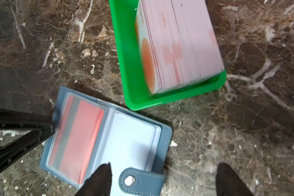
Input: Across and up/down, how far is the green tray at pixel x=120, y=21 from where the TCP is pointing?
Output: left 46 mm, up 51 mm
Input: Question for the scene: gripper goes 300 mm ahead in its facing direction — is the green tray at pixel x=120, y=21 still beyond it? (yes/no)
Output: no
